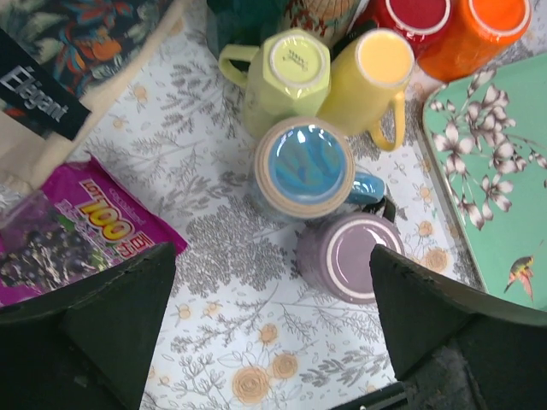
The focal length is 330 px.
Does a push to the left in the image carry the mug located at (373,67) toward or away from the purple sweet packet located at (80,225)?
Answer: toward
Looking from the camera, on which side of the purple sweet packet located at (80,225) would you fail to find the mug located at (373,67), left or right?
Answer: left
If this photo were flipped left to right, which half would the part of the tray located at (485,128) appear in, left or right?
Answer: left
